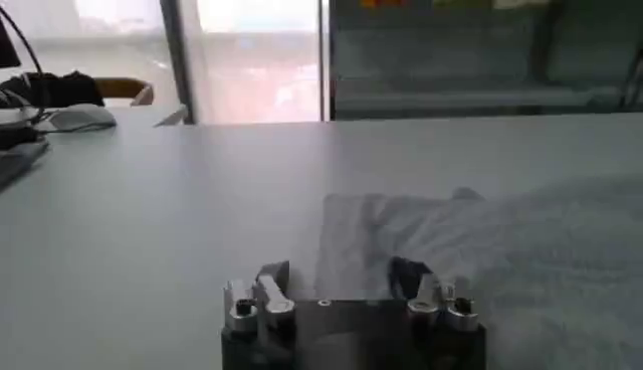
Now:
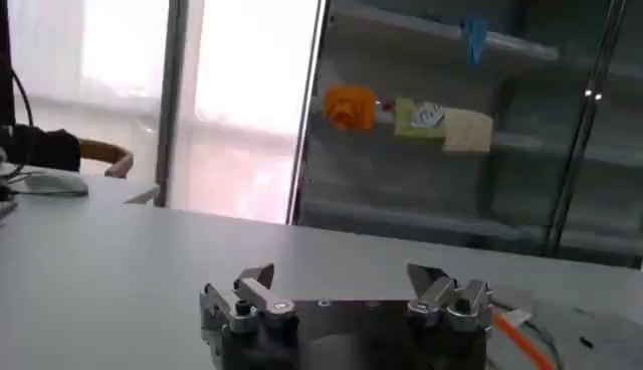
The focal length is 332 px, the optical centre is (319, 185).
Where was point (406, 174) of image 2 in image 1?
[446, 52]
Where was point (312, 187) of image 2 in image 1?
[343, 83]
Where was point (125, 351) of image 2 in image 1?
[195, 270]
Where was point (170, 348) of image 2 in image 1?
[243, 261]
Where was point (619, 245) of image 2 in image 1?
out of view
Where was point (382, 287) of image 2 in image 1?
[459, 167]
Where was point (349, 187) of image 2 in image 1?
[383, 78]
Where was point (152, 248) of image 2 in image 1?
[195, 165]
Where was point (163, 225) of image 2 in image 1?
[200, 142]
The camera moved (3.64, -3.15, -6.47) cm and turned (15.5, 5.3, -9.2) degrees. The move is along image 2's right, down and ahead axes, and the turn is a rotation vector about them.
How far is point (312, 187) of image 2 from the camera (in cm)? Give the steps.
Same point in image 1: (343, 83)
Lens distortion: small
Corrected for the turn = (343, 83) rotated by (-15.5, -5.3, 9.2) degrees = (320, 178)
Disparity in y = 178 - 187 = -9 px, too small to triangulate
Depth ~ 143.8 cm
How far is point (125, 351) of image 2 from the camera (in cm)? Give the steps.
Same point in image 1: (195, 270)
Lens distortion: small
Corrected for the turn = (195, 270) rotated by (-15.5, -5.3, 9.2) degrees = (120, 353)
Disparity in x = 120 - 125 = -5 px, too small to triangulate
Depth ~ 27.9 cm
